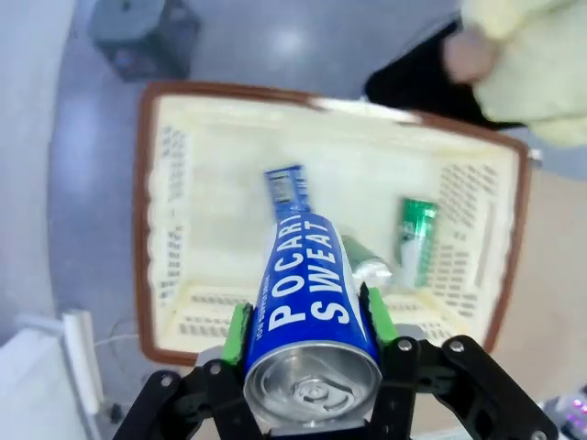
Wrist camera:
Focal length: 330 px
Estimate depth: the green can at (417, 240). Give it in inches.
17.9
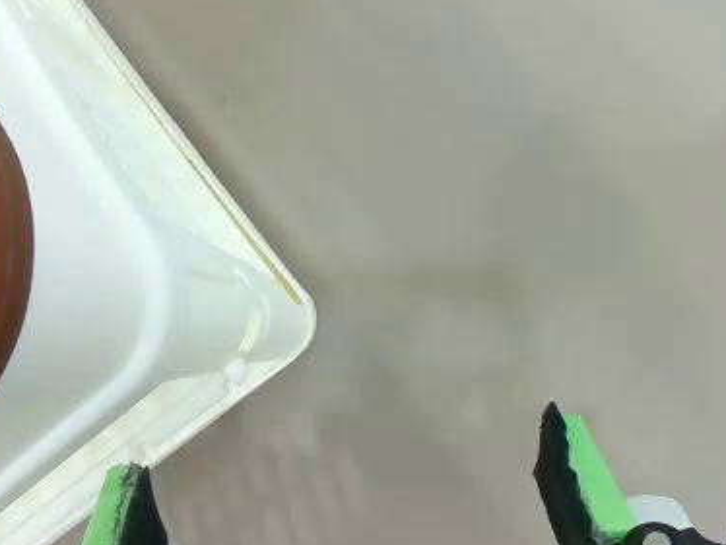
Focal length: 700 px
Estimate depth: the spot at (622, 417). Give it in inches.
9.5
